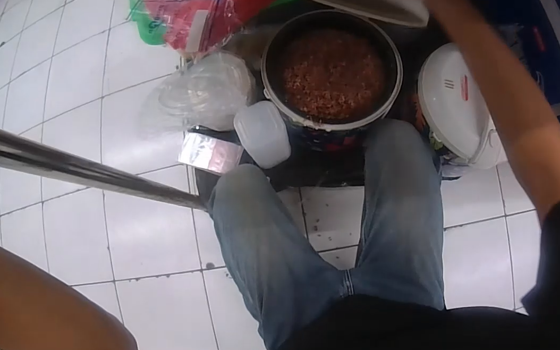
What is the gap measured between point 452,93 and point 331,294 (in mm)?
423

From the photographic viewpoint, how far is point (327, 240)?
838 millimetres

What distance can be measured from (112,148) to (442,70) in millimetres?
943

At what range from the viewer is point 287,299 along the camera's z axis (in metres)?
0.53

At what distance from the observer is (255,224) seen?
58.4 cm

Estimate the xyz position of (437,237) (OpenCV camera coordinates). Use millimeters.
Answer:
(273, 104, 514)

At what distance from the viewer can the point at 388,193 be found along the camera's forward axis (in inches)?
20.95

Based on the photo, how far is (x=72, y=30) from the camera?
1.08 metres

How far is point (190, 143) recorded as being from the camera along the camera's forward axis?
29.75 inches

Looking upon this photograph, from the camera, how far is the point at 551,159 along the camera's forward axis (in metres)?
0.23

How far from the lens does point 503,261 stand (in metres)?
0.74

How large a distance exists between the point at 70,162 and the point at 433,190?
1.867 ft

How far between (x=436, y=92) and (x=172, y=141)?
0.71 m

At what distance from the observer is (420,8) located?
0.35 meters

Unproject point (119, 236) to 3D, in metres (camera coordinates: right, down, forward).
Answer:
(-0.497, 0.174, 0.904)

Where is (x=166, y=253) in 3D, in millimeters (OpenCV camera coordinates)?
(-330, 217, 882)
